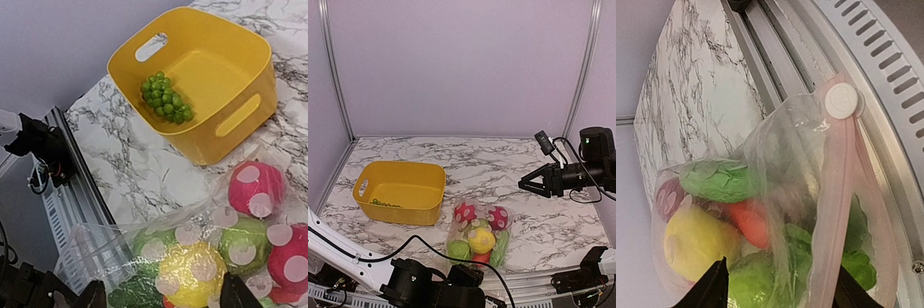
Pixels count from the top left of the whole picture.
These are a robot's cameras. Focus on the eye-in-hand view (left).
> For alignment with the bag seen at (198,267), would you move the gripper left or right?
For the bag seen at (198,267), it's right.
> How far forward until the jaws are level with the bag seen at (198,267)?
12.6 centimeters more.
